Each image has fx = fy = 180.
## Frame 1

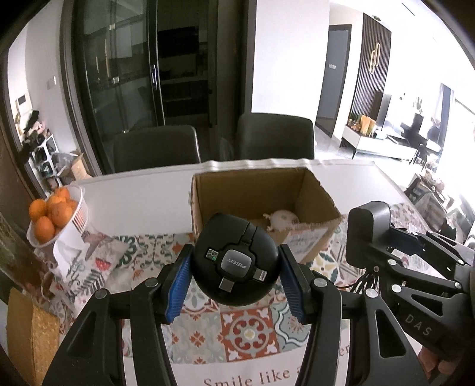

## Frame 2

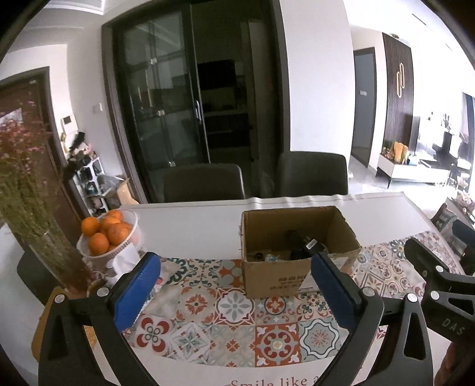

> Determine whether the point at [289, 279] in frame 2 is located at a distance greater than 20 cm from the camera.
Yes.
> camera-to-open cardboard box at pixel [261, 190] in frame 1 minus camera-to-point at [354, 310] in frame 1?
The open cardboard box at pixel [261, 190] in frame 1 is 32.6 cm farther back.
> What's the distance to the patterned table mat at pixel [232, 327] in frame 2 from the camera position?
Looks like 33.2 cm.
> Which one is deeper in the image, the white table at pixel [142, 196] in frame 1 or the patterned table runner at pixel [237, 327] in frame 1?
It would be the white table.
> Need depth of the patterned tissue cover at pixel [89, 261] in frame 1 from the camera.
I'd say 27.6 cm.
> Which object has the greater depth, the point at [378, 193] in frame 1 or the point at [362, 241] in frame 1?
The point at [378, 193] in frame 1 is the more distant one.
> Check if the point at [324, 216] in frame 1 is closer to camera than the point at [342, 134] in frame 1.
Yes.
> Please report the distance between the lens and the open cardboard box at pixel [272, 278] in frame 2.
I'd say 32.7 cm.
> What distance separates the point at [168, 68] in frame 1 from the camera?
It's about 221.9 cm away.
